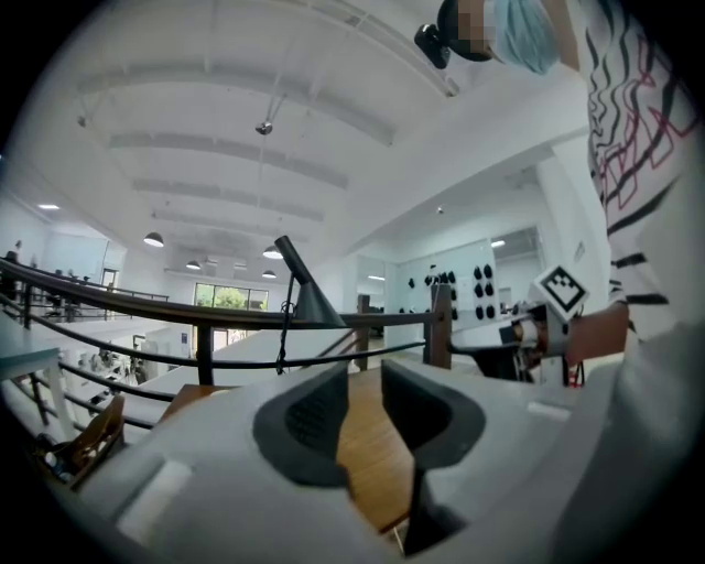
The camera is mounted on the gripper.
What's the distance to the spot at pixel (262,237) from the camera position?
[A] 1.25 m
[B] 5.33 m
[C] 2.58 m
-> B
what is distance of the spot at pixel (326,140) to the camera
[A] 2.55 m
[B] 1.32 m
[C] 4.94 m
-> A
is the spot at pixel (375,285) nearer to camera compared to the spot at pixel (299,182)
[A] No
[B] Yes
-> A
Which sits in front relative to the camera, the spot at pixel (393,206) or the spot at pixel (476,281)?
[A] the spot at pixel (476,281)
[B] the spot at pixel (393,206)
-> B
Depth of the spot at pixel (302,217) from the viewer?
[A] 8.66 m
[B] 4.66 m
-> B
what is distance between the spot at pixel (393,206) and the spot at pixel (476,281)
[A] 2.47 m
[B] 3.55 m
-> A
